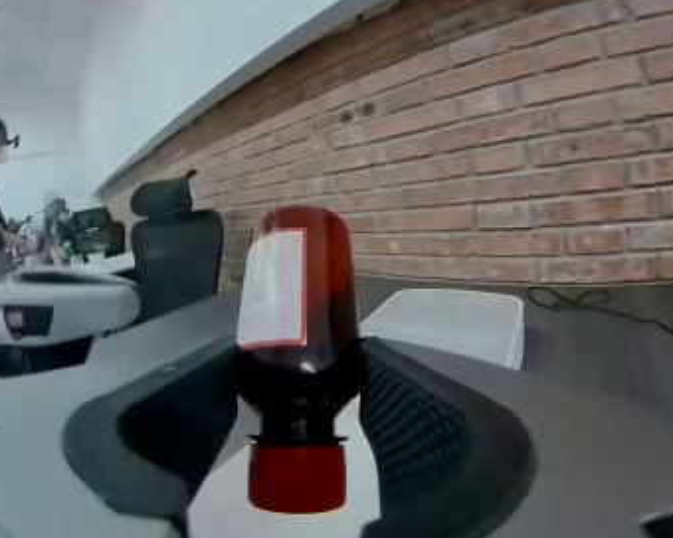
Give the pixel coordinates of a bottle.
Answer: column 297, row 321
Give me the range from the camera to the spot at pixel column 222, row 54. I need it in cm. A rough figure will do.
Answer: 77 cm
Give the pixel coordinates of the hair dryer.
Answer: No hair dryer in view, so I can't say.
